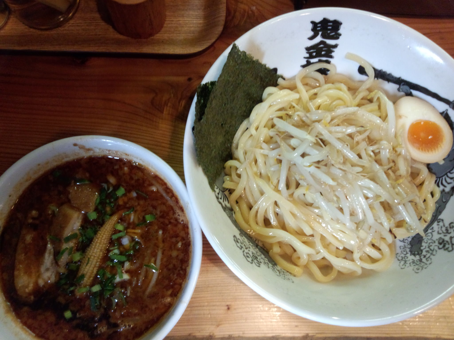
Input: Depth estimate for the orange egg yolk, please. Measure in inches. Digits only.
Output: 10.9
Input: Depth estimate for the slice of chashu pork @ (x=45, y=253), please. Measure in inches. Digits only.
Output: 10.1
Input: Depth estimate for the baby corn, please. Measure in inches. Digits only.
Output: 10.2
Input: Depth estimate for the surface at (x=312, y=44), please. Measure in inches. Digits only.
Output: 11.4
